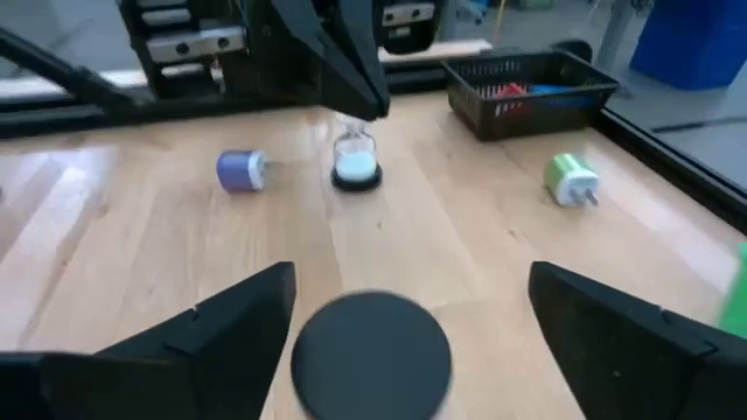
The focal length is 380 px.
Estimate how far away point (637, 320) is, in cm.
6.9
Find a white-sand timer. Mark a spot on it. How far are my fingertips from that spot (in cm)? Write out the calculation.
Where the fingertips would meet: pixel (411, 276), depth ≈ 10.9 cm
White-sand timer: pixel (356, 170), depth ≈ 32.2 cm
Forward = object depth - fingertip depth = 32.2 - 10.9 = 21.3 cm
Right of the fingertips ≈ -2.6 cm
Down from the fingertips ≈ -5.3 cm
Straight-line distance = √(forward² + right² + down²) = √(21.3² + (-2.6)² + (-5.3)²) = 22.1 cm
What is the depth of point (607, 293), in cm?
8.2
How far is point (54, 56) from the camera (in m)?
0.372
